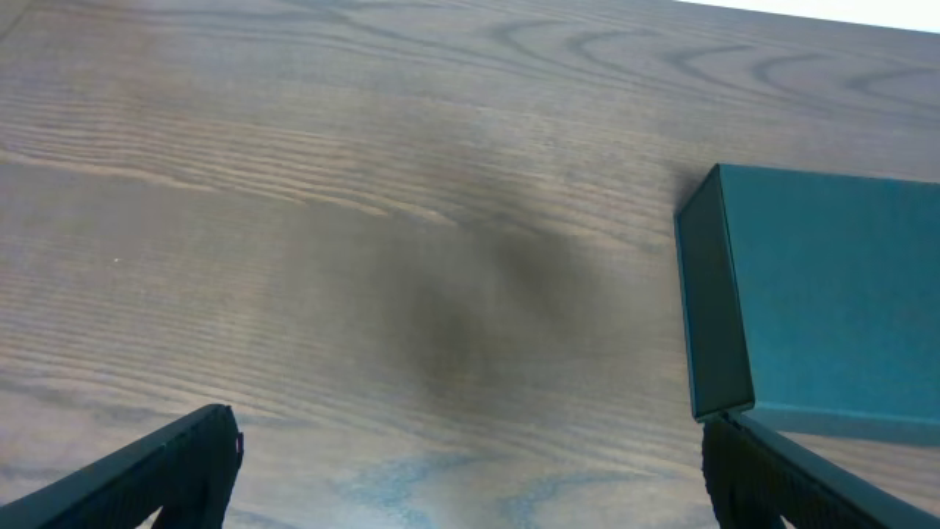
The box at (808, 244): nearer than 0.25 m to the end effector's fingertips? Answer yes or no.
Answer:
no
